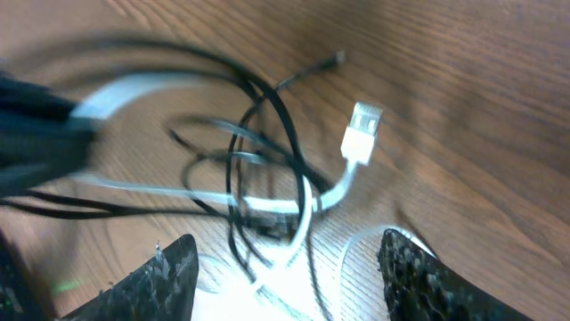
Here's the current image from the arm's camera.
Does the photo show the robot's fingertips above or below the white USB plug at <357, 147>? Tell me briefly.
The robot's fingertips appear below the white USB plug at <357, 147> in the photo.
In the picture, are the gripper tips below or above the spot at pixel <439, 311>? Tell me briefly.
In the picture, the gripper tips are above the spot at pixel <439, 311>.
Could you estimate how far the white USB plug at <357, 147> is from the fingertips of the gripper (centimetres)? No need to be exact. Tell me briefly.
17 cm away.
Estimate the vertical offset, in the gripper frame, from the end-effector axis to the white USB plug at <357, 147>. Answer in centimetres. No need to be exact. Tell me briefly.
Shift 2 cm down.
